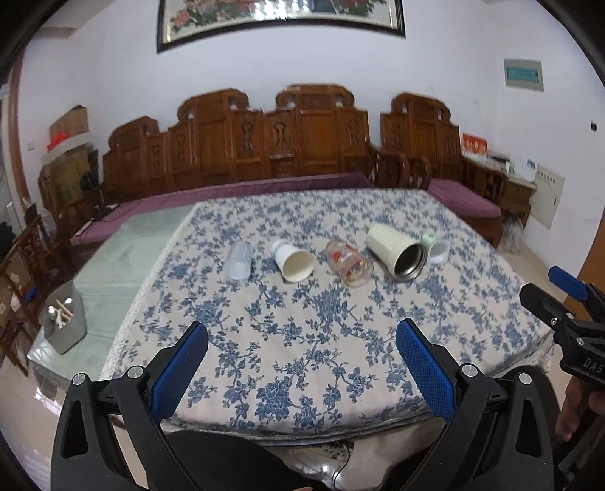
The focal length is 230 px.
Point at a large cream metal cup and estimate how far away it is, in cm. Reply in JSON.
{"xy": [397, 243], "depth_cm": 43.7}
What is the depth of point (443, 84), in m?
1.18
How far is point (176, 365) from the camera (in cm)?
7.7
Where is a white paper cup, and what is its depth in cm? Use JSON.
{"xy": [295, 263], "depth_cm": 46.2}
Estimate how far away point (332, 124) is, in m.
1.36
